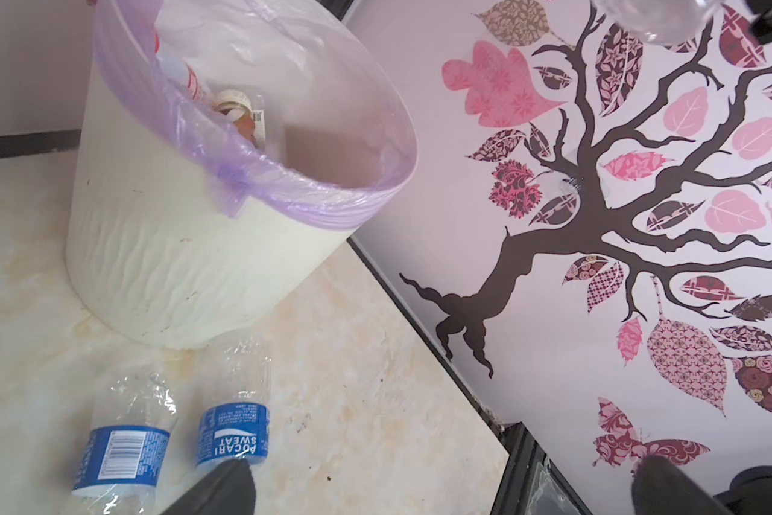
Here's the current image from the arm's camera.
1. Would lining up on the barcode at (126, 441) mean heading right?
No
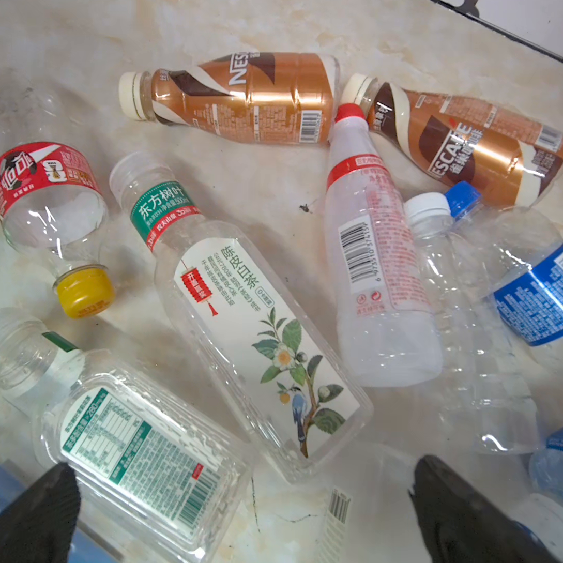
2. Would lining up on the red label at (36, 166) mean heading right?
No
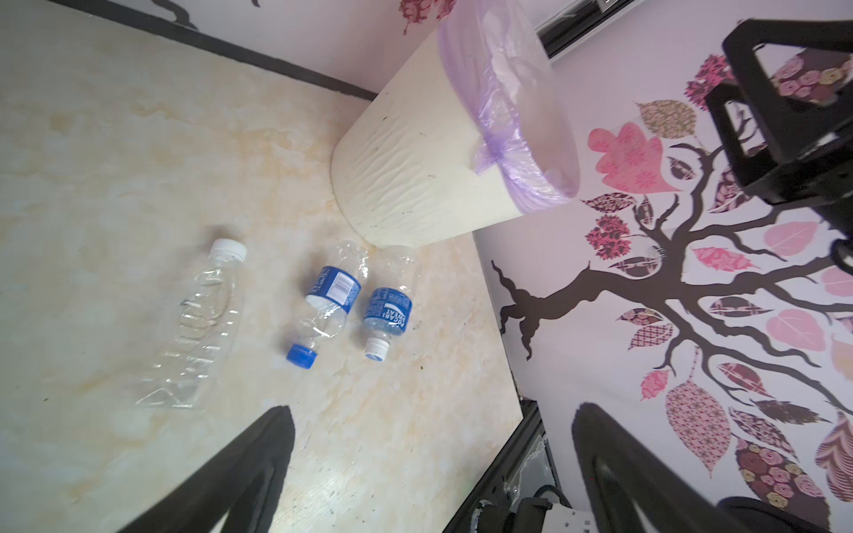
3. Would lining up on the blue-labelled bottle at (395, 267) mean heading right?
No
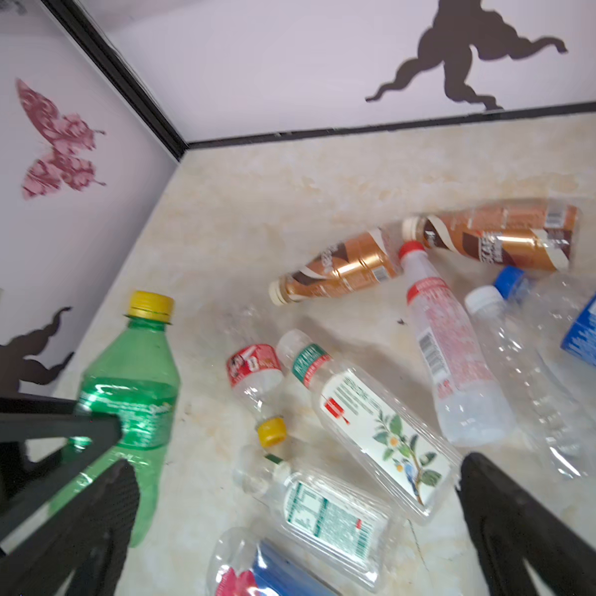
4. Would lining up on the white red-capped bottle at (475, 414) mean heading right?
Yes
